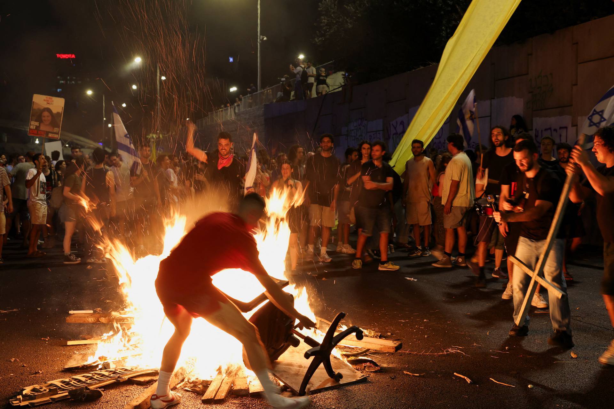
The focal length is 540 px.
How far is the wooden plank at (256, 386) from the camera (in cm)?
414.5
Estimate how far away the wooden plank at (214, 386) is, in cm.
412.9
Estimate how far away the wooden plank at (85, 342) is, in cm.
537.5
